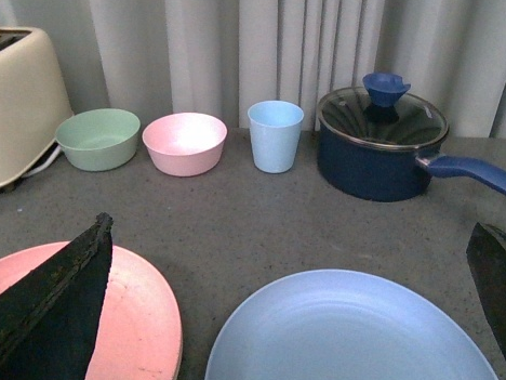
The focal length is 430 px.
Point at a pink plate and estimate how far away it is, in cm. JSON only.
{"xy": [138, 317], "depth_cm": 37.8}
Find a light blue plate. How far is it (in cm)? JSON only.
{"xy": [348, 340], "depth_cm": 37.4}
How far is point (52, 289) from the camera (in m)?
0.075
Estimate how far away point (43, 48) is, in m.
0.609
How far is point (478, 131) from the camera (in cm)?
69.6
